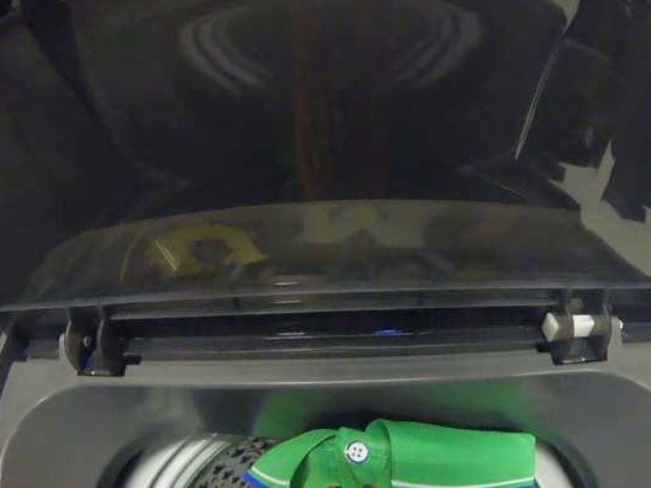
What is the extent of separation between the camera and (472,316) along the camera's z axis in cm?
16.0

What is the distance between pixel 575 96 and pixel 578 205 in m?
0.047

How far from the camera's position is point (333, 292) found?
0.510ft

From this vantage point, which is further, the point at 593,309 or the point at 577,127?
the point at 593,309

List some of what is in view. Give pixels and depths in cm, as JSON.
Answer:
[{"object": "green polo shirt", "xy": [444, 477], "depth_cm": 12.5}]

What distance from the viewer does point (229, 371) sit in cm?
16.0

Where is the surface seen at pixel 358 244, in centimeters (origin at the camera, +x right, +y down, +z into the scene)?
(1.1, 0.0, 14.1)

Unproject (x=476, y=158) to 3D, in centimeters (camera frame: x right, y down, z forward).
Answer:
(4.5, -3.2, 11.6)

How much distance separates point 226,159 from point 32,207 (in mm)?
85

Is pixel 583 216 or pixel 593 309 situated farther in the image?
pixel 593 309

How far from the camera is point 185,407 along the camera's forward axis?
0.167 m

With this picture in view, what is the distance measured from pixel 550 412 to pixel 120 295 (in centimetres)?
20.9

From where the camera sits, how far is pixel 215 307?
162 mm

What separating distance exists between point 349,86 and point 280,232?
61 mm

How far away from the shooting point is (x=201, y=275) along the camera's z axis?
0.500 ft

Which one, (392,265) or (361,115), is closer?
(361,115)

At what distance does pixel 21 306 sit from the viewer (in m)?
0.164

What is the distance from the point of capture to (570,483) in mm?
149
